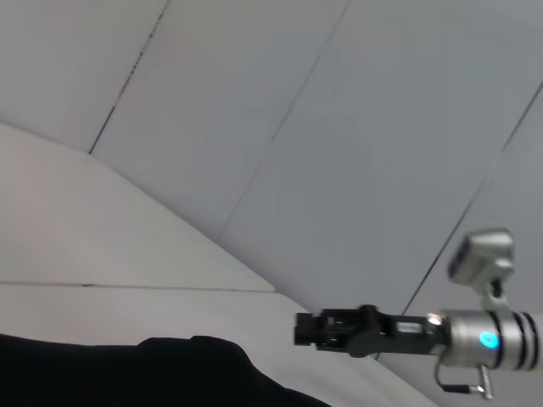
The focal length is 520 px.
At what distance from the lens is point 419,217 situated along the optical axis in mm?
861

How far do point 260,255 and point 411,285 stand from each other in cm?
28.1

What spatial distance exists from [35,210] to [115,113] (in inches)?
21.62

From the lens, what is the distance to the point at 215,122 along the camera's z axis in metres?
1.049

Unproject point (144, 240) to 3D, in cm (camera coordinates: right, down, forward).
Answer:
(-17.9, 5.0, 76.6)

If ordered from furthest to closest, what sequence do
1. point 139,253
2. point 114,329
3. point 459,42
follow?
point 459,42, point 139,253, point 114,329

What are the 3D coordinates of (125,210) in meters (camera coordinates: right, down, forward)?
(-0.234, 0.007, 0.864)

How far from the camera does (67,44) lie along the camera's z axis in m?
1.012

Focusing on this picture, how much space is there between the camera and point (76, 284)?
506 mm

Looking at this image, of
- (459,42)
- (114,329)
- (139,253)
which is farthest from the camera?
(459,42)

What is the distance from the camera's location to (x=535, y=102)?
2.684 ft

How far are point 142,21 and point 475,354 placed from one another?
0.925m

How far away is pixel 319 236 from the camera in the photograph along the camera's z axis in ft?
3.047

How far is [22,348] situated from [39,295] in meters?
0.096

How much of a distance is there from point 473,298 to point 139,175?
0.695 m

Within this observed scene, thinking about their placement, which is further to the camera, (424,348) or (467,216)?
(467,216)

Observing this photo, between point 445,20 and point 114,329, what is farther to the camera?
point 445,20

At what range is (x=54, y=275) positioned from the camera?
0.497 m

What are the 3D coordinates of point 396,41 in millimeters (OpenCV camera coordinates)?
(231, -290, 917)

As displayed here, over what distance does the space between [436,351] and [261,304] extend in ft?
1.101

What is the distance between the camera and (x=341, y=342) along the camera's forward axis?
50.2 cm

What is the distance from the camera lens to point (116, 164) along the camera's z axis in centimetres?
113.2

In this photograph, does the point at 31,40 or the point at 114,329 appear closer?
the point at 114,329
